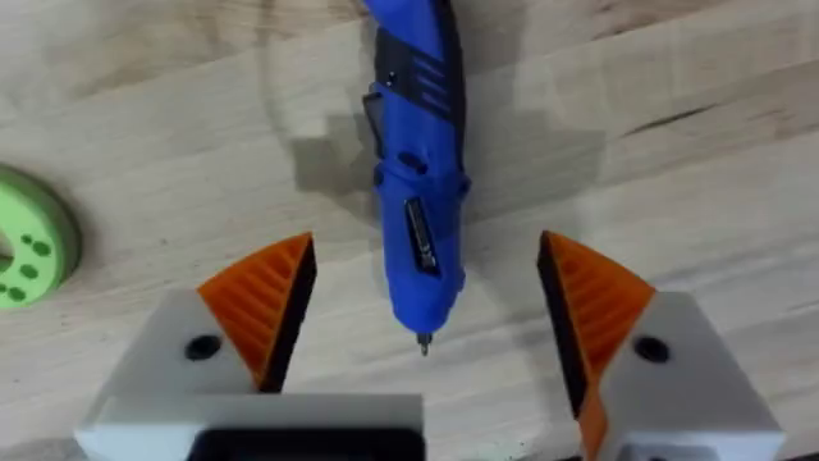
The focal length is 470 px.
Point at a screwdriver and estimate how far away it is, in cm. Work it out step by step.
Location: (416, 192)
Edges: (374, 178), (465, 173)
Apparent span = √((465 − 374)² + (178 − 173)²) = 91 px
True span ≈ 5.1 cm
Depth = focal length × true span ÷ apparent span = 470 × 5.1 ÷ 91 = 26.3 cm
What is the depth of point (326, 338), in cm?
33.7
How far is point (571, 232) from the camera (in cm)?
31.5
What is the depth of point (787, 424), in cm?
40.4
